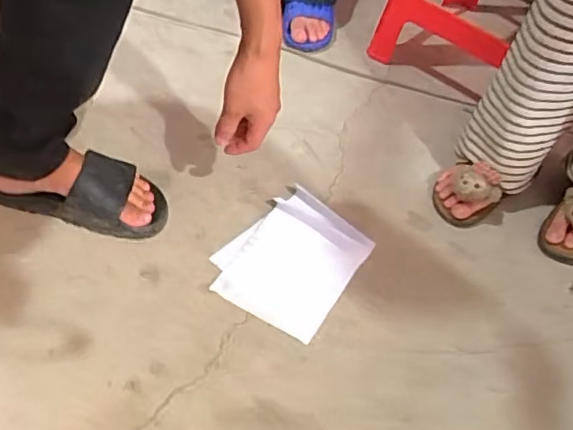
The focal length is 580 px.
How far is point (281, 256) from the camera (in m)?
0.775
